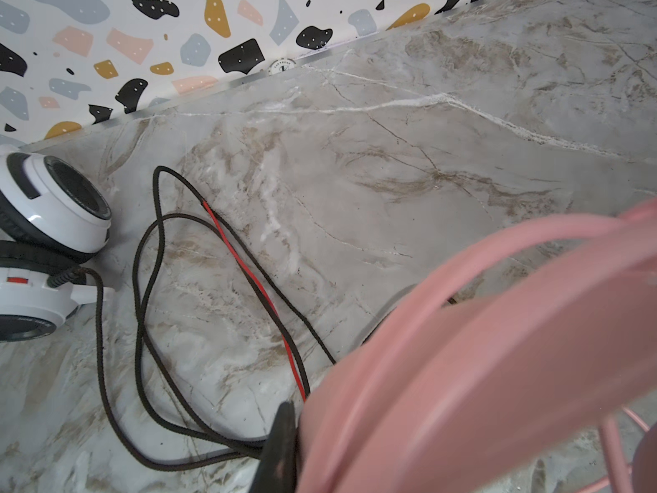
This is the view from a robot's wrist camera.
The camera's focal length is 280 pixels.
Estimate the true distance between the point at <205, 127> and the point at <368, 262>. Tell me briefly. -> Roughly 0.251 m.
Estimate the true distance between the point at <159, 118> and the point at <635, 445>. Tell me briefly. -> Roughly 0.542 m.
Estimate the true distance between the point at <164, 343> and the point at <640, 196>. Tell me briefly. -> Roughly 0.471 m.
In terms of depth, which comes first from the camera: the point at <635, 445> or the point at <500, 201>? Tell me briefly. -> Should be the point at <635, 445>.
